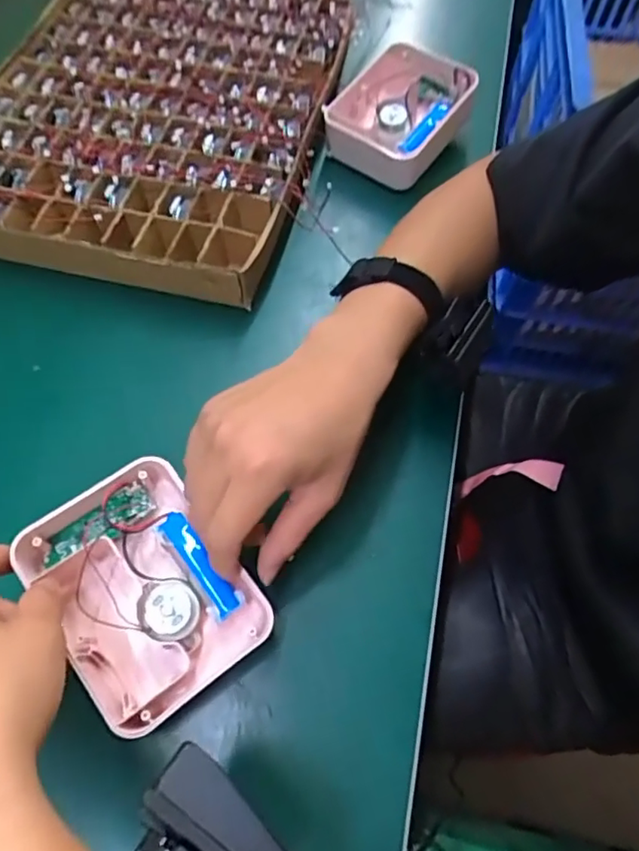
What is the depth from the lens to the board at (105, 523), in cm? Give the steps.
Opposite edges: (43, 563), (149, 493)
Physical size parallel to the image plane ~ 7.7 cm
Size in the image = sqrt((149 - 43)**2 + (563 - 493)**2) = 127 px
Focal length ~ 570 px
Distance = focal length * physical size / size in the image = 570 * 7.7 / 127 = 34.6 cm
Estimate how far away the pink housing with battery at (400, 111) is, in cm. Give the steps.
Opposite edges: (445, 57), (351, 168)
Physical size parallel to the image plane ~ 13.7 cm
Size in the image = sqrt((445 - 351)**2 + (168 - 57)**2) = 145 px
Distance = focal length * physical size / size in the image = 570 * 13.7 / 145 = 53.9 cm
